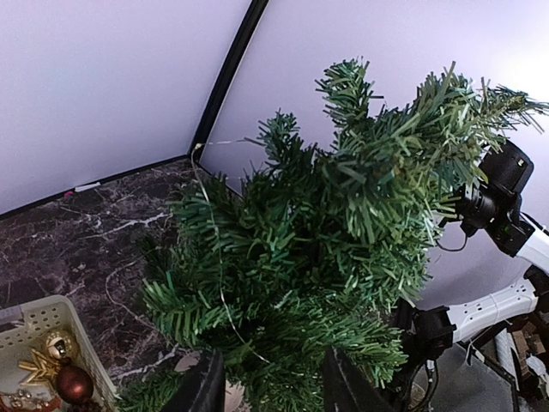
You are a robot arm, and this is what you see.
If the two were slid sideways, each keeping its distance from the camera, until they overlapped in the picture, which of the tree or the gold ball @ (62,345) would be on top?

the tree

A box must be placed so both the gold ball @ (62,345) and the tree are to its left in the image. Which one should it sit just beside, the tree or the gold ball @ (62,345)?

the tree

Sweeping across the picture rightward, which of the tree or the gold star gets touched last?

the tree

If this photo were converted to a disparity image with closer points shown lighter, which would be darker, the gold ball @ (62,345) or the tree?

the gold ball

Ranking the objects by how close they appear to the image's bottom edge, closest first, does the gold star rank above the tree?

yes

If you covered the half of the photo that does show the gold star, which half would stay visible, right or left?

right

